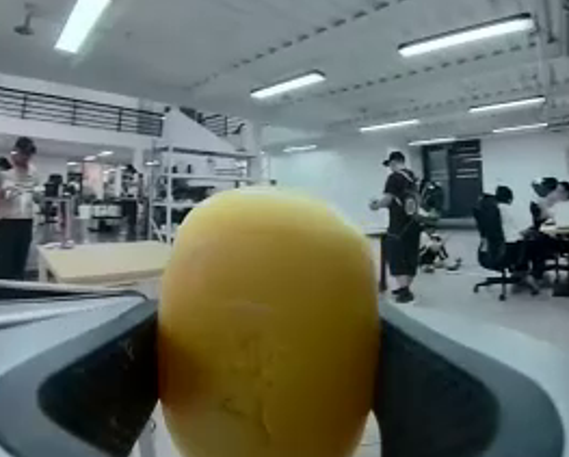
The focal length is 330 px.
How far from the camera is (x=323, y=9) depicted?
7.701ft

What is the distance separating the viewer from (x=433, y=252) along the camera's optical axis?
4.438 m

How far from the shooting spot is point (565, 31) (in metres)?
2.073

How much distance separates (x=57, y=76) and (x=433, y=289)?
507.6cm

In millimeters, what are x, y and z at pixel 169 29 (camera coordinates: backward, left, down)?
(-2600, 1111, -1855)

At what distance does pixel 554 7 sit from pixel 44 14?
466.5cm

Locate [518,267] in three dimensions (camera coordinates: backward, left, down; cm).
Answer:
(-307.6, -240.7, 50.8)

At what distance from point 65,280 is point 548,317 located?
3434 millimetres

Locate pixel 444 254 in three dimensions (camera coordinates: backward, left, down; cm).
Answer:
(-438.5, -221.0, 42.5)

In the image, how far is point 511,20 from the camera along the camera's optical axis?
1797mm

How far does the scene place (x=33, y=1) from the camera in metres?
1.823

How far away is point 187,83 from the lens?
4.238m

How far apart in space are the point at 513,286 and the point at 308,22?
3484 millimetres

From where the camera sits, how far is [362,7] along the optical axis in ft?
7.551

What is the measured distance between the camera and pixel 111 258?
1.869m

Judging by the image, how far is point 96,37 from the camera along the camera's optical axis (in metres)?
2.339
